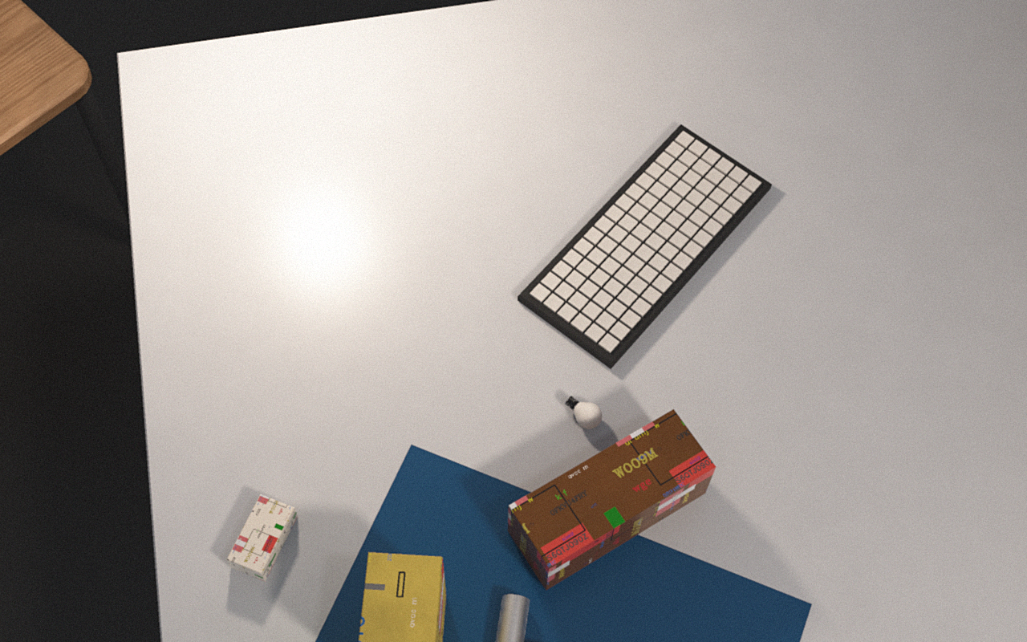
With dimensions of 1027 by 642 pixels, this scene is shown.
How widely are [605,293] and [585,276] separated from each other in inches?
1.22

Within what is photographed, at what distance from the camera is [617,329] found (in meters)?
1.47

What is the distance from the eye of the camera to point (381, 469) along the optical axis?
4.607 feet

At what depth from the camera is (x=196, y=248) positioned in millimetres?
1522

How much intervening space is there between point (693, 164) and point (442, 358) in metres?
0.37

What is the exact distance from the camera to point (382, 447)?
1416 mm

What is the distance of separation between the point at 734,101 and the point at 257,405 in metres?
0.67

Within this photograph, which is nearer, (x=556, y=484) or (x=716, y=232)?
(x=556, y=484)

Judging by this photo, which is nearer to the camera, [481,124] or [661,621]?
[661,621]

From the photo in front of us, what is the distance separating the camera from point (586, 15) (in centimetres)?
168.5

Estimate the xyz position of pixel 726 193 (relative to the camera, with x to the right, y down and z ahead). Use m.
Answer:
(0.243, -0.146, 1.551)

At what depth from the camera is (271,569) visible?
1.35 metres

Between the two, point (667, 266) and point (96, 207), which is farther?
point (96, 207)

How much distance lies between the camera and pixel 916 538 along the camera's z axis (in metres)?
1.38

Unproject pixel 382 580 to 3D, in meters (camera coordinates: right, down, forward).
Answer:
(-0.118, 0.233, 1.221)

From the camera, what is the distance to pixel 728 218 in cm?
153.2

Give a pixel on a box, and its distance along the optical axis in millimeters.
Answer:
[262,538], 1340 millimeters

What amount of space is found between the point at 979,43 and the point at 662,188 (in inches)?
18.27
